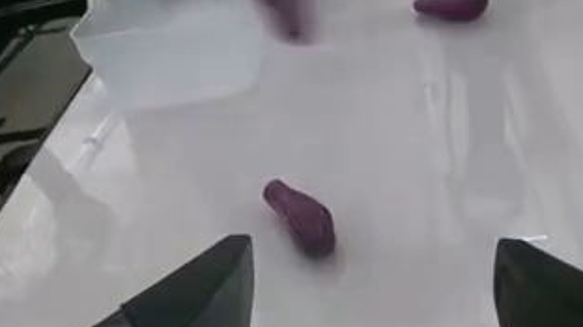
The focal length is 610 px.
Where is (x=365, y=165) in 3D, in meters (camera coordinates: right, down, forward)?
(0.043, 0.001, 0.350)

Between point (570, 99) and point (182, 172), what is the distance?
0.795 ft

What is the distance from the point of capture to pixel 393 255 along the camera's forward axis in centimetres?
29.4

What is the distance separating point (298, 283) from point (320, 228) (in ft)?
0.094

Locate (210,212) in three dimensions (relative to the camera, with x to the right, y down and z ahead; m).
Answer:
(-0.047, 0.028, 0.354)

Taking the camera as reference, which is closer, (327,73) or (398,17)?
(327,73)

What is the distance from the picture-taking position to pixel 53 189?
16.26 inches

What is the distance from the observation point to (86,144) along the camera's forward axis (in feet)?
1.463

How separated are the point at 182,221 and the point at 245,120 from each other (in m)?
0.095

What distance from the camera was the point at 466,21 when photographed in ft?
1.453

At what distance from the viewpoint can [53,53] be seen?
2780mm

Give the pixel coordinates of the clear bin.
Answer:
(180,36)

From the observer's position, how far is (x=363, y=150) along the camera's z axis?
361 millimetres

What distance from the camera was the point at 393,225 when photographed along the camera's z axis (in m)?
0.309

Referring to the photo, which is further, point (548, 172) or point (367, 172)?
point (367, 172)

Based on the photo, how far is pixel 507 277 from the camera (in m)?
0.097

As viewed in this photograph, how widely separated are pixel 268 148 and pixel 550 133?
0.169m
